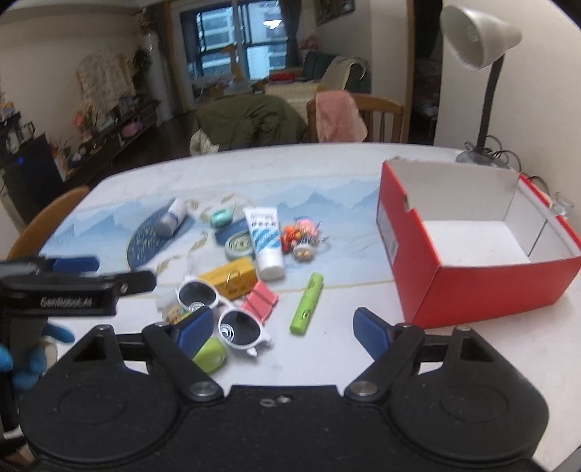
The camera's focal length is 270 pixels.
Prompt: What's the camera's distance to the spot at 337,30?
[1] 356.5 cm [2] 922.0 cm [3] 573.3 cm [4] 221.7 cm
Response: 4

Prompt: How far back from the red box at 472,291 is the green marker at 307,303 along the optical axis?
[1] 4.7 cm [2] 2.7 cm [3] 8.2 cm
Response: 3

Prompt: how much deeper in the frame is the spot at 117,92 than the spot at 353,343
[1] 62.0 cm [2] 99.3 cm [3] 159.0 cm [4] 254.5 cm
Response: 4

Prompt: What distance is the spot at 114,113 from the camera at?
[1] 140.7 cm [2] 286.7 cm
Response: 2

